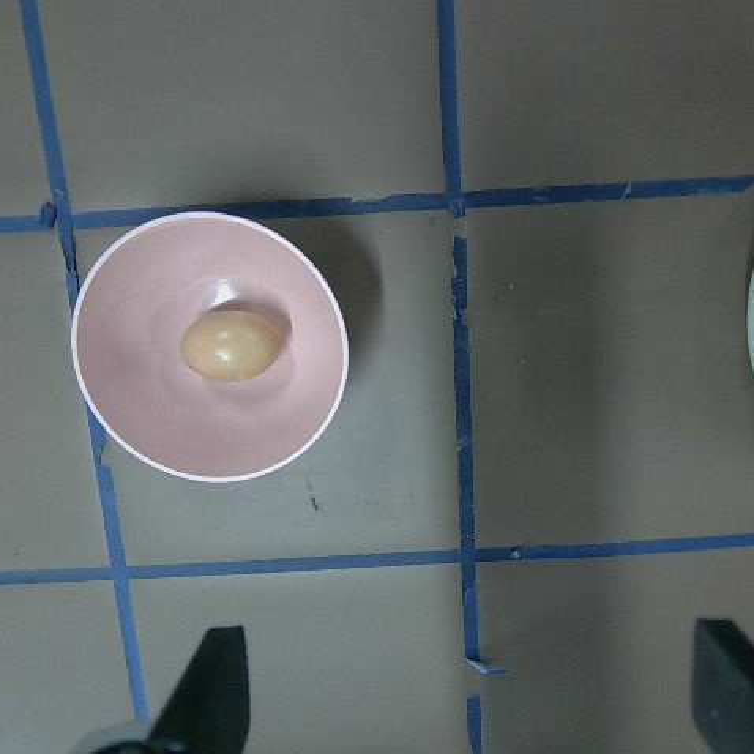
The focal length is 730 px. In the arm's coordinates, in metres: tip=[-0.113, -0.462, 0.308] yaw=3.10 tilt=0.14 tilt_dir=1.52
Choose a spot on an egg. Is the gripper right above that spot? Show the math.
Egg: at (231, 346)
Where the gripper would land: (428, 351)
Error right in the image ≈ -0.115 m
Error up in the image ≈ 0.012 m
Image right, in the arm's axes = (cos(yaw), sin(yaw)) = (cos(3.10), sin(3.10)) = (-0.999, 0.042)
Image up, in the arm's axes = (-sin(yaw), cos(yaw)) = (-0.042, -0.999)
Move = error right × image right + error up × image up = -0.115 × (-0.999, 0.042) + 0.012 × (-0.042, -0.999) = (0.114, -0.017) m
New position = tip + move = (-0.113, -0.462) + (0.114, -0.017) = (0.001, -0.479) m
Distance to move = √(0.114² + (-0.017)²) = 0.115 m
Lined up (within 0.02 m)? 0.115 ≥ 0.02, so no
